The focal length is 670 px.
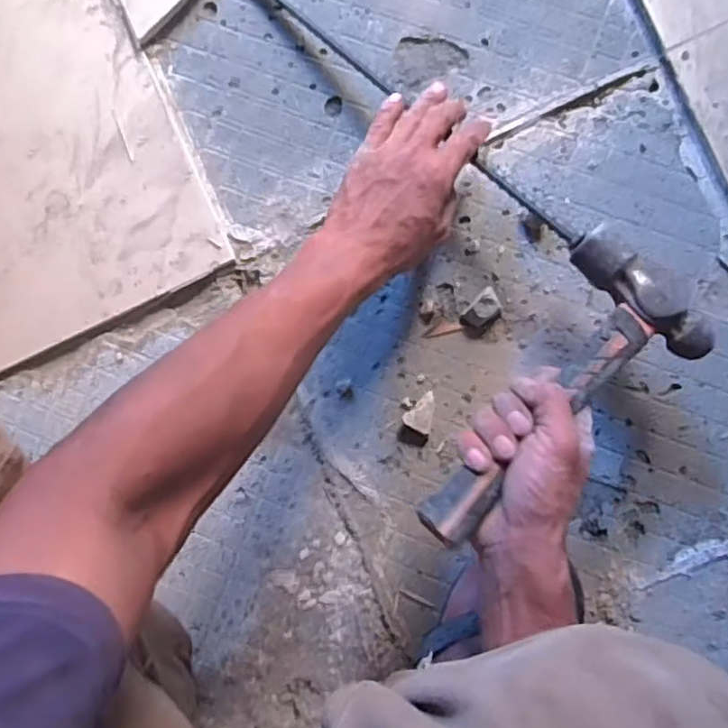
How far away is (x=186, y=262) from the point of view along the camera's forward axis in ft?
1.938

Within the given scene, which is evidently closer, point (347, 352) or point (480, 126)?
point (480, 126)

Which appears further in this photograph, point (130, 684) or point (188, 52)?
point (188, 52)

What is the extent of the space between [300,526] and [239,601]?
8.8cm

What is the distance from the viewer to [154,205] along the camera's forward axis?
594mm

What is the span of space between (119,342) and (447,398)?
0.972ft

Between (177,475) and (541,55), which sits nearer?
(177,475)

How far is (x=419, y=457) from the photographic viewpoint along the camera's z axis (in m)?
0.569

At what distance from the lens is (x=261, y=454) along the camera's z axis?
58.8 centimetres

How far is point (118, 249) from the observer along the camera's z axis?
1.958 ft

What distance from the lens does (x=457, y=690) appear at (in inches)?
7.48

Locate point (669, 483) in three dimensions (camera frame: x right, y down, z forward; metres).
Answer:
(0.254, 0.100, 0.544)

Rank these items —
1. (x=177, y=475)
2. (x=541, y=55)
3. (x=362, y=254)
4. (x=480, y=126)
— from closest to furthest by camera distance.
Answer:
(x=177, y=475) → (x=362, y=254) → (x=480, y=126) → (x=541, y=55)

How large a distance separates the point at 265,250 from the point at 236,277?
3.5 cm

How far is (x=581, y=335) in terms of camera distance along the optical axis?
55.2cm

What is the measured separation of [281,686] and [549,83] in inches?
22.41

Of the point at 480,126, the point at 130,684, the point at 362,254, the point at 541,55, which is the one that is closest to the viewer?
the point at 130,684

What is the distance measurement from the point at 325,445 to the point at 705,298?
34.1 cm

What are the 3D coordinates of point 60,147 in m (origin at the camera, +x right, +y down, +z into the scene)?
(-0.269, -0.192, 0.604)

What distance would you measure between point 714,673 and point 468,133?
0.404 metres

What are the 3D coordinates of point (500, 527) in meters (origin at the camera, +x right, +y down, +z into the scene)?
(0.086, 0.103, 0.416)

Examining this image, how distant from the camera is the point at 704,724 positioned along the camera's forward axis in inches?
6.44

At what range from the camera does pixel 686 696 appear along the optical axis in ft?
0.566
